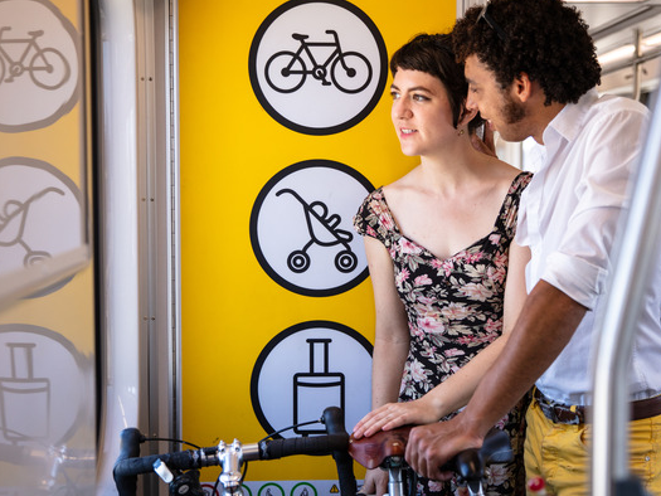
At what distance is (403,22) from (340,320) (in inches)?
38.4

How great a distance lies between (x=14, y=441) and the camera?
3.17 feet

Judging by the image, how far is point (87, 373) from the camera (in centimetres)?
135

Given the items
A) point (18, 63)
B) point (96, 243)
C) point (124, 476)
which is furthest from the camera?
point (96, 243)

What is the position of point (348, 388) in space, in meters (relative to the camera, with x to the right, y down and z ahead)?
(0.06, 0.46, 2.73)

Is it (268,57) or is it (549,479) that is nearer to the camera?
(549,479)

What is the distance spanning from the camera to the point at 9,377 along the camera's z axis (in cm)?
94

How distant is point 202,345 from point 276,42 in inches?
39.2

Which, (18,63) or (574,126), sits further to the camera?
(574,126)

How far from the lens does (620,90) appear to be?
4683 mm

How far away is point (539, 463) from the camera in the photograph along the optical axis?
1.97 meters

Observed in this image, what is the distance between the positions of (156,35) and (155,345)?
3.15 feet

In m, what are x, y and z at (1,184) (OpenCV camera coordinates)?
(-0.36, -0.07, 0.92)

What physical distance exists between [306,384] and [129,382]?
22.2 inches

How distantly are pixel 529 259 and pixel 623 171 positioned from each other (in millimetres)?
550

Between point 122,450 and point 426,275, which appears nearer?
point 122,450

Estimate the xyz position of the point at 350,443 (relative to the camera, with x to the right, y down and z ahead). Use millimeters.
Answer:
(36, 352, 1503)

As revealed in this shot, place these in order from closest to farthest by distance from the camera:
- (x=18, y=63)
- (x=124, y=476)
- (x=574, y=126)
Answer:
(x=18, y=63)
(x=124, y=476)
(x=574, y=126)

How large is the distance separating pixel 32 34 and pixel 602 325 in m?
0.81

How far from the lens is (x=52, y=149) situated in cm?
118

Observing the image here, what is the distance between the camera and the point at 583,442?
73.6 inches

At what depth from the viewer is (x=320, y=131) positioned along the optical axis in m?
2.67

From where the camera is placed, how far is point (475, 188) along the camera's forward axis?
234 centimetres
